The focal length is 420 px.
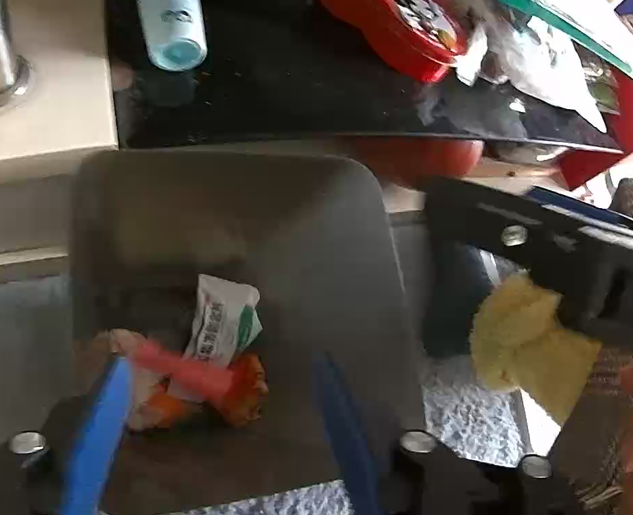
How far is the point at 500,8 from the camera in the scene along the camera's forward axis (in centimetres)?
39.6

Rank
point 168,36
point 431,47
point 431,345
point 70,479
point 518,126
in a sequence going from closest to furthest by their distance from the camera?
point 70,479 < point 168,36 < point 431,47 < point 518,126 < point 431,345

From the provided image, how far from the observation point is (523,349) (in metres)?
0.429

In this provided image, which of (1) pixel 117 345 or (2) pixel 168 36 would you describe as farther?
(2) pixel 168 36

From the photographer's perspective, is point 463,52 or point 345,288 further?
point 463,52

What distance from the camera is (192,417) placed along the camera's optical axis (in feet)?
0.619

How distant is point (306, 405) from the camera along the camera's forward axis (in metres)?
0.217

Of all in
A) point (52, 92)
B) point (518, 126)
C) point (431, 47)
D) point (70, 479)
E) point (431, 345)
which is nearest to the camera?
point (70, 479)

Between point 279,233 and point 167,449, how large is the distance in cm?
13.1

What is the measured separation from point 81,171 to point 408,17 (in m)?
0.311

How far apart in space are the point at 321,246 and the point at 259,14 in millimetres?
222

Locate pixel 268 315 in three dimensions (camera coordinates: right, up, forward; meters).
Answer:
(-0.025, -0.031, 0.222)

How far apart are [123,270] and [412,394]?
180 mm

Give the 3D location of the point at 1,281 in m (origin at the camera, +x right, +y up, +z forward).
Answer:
(-0.313, -0.026, 0.337)

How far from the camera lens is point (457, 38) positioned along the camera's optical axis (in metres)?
0.368

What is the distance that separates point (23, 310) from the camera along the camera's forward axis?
34.5 centimetres

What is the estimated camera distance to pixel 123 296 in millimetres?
190

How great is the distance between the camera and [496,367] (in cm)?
46.4

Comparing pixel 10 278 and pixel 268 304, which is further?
pixel 10 278

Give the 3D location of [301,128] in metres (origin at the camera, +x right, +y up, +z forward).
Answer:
(-0.009, 0.093, 0.297)

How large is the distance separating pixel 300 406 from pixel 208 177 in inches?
5.37

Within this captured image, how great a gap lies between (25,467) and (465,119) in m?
0.445

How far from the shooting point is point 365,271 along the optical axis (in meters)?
0.255
